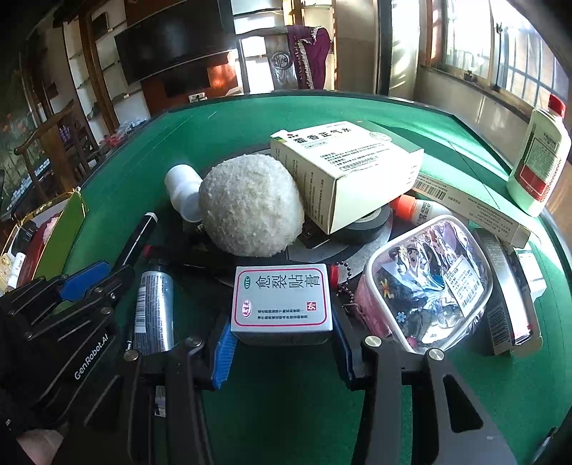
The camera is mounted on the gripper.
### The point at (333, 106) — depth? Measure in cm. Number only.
37.4

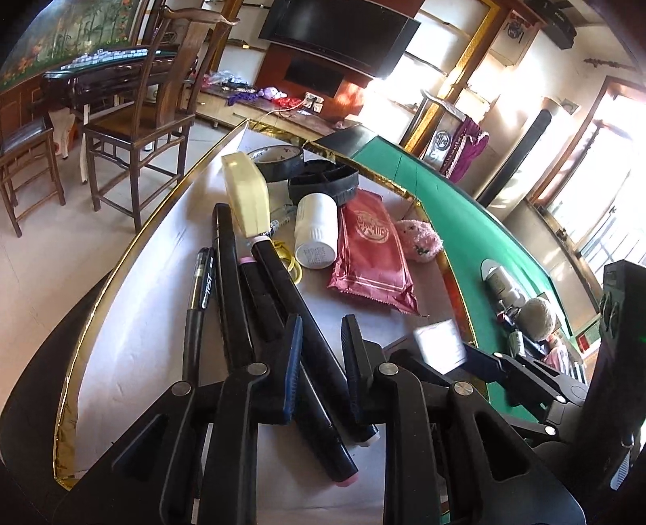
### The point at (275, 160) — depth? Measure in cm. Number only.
20.5

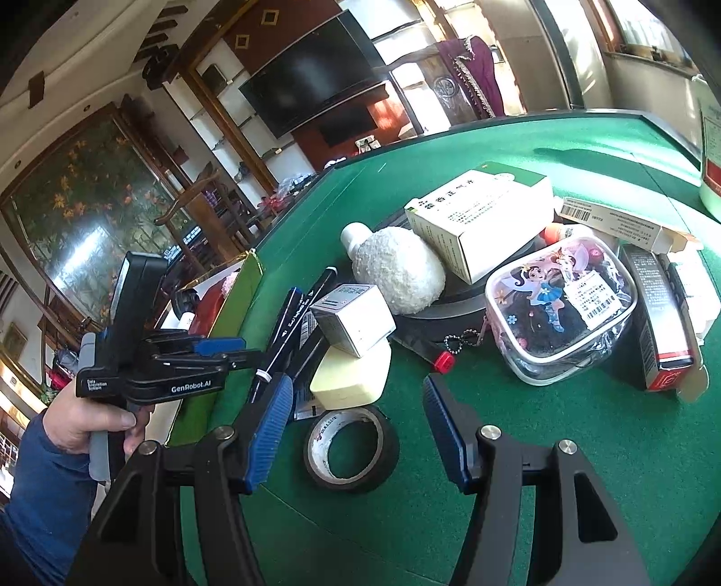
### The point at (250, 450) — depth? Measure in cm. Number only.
7.1

